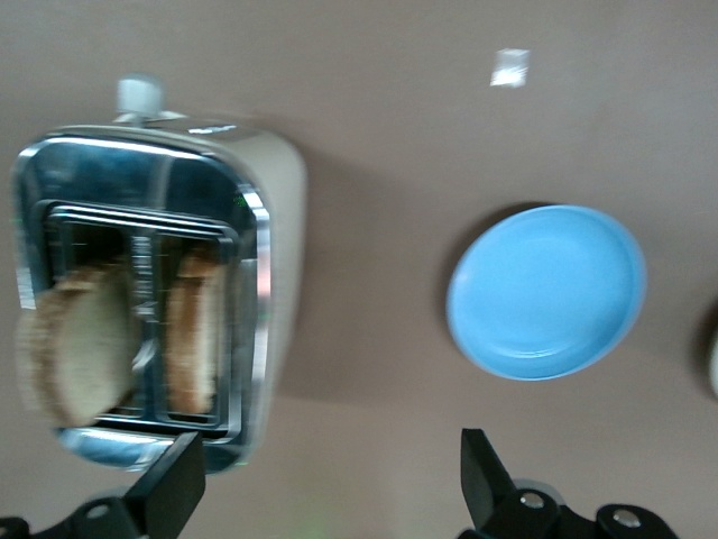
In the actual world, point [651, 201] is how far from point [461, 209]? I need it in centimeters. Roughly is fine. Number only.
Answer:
19
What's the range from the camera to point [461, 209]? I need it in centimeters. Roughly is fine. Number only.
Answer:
44
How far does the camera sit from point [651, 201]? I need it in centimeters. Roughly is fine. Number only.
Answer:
44
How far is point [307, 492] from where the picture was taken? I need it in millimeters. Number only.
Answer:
574
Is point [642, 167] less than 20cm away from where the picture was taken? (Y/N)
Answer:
N.
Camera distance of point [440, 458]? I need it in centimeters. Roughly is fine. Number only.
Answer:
55
